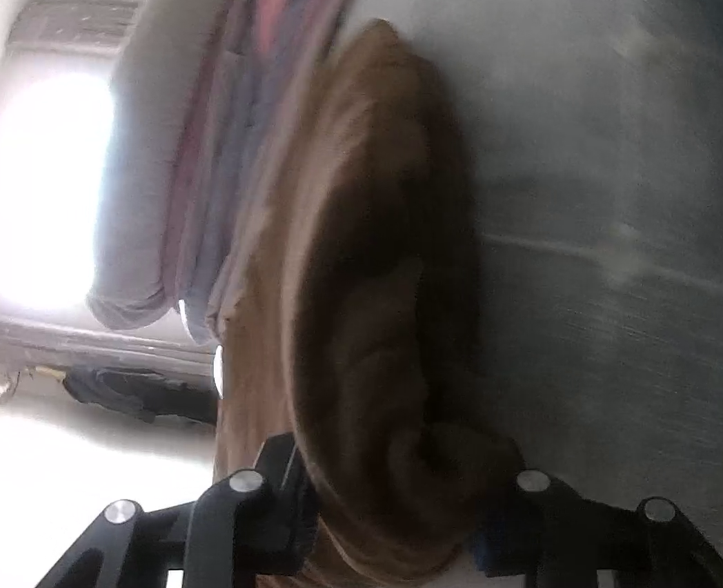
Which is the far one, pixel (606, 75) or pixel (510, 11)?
Pixel (510, 11)
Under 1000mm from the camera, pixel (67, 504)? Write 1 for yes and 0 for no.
0
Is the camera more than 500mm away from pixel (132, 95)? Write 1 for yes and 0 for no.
1
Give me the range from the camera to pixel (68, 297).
2353mm
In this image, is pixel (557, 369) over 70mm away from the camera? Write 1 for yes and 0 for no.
1
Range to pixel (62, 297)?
2335mm
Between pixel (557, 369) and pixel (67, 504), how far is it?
2086mm
